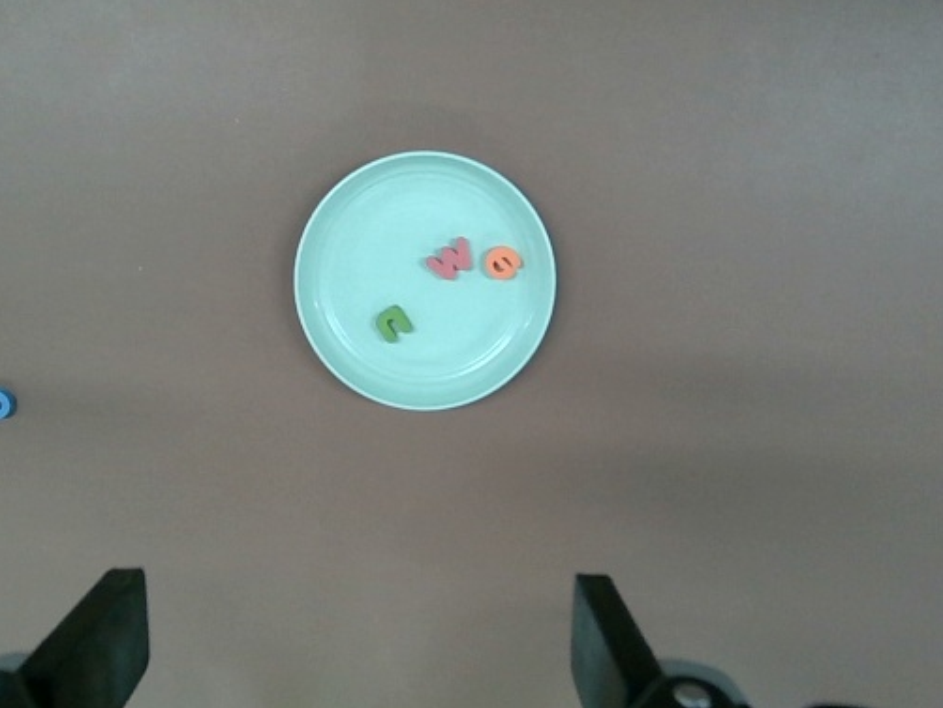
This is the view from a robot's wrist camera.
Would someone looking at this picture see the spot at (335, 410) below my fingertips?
No.

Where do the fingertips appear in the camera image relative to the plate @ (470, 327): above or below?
In the camera image, the fingertips are below the plate @ (470, 327).

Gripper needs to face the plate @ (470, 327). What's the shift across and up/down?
Centering the claw on the plate @ (470, 327) means moving it 0.059m right and 0.010m up.

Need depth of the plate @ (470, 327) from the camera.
The plate @ (470, 327) sits 0.576m from the camera.

